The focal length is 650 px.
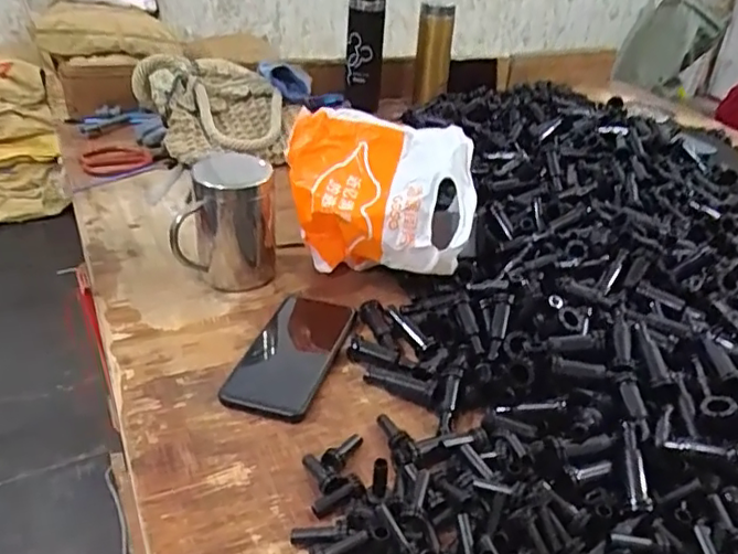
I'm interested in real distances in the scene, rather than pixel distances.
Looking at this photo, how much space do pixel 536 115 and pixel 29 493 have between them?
1.203 m

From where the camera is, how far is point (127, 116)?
1.013 meters

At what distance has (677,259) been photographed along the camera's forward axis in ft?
2.162

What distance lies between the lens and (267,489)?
466 millimetres

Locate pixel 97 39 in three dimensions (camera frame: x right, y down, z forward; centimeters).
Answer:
(-82.6, -72.5, 201.4)

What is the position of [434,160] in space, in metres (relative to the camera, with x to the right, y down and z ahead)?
(0.063, -0.112, 0.626)

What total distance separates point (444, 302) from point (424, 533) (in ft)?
0.793

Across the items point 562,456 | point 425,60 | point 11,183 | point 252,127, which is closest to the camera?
point 562,456

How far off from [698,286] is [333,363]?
35.7cm

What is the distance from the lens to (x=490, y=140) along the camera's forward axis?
3.239ft

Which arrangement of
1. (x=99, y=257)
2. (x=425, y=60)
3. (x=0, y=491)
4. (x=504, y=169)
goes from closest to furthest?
1. (x=99, y=257)
2. (x=504, y=169)
3. (x=425, y=60)
4. (x=0, y=491)

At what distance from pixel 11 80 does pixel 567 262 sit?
6.027ft

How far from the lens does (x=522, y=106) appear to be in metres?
1.021

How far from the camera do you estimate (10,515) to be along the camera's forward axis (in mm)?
1272

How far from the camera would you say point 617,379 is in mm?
514

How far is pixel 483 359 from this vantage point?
0.563 metres

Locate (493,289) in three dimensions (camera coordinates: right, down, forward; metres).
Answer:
(0.116, 0.012, 0.605)

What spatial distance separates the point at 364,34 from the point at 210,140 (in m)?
0.347

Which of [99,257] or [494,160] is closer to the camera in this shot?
[99,257]

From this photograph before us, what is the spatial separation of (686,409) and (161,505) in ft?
1.298

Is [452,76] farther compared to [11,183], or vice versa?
[11,183]

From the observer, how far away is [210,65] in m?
1.007
